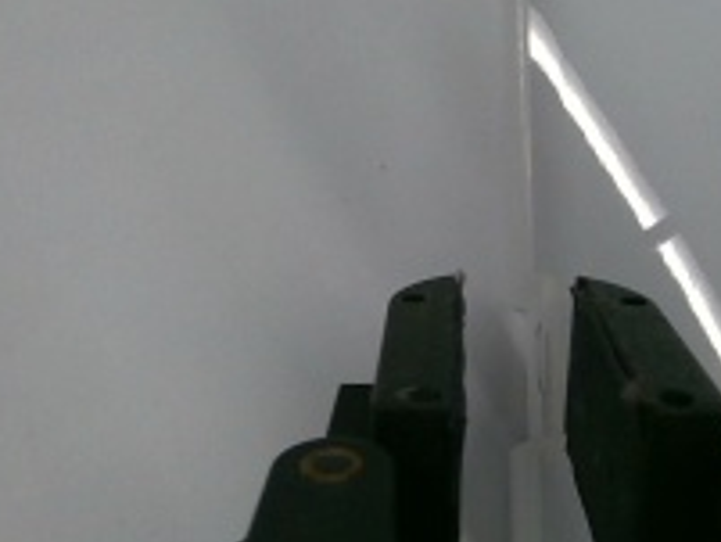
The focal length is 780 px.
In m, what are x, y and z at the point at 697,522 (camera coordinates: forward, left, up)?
(0.069, -0.031, -0.023)

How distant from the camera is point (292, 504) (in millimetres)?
65

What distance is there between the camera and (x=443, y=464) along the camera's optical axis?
7.3 centimetres

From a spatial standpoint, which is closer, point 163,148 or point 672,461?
point 672,461

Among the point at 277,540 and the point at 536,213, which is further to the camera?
the point at 536,213

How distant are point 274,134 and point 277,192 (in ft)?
0.03

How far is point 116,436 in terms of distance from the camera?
0.398ft

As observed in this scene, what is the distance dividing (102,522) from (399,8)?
0.318 feet

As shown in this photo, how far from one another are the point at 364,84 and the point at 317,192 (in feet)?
0.07

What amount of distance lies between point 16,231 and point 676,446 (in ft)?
0.35

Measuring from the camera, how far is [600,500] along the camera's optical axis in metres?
0.08

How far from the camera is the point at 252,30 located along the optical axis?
0.452 ft

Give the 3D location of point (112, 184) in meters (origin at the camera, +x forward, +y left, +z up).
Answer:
(0.131, 0.040, 0.014)

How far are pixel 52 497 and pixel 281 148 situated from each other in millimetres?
64

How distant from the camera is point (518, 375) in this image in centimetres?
12.3

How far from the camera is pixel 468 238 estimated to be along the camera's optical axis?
128mm

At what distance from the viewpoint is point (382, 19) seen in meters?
0.14

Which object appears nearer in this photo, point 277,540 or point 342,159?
point 277,540

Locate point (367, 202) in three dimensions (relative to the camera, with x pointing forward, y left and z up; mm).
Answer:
(130, -1, 11)

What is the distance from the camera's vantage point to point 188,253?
0.13 meters

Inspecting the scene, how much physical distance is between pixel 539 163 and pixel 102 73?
0.07m
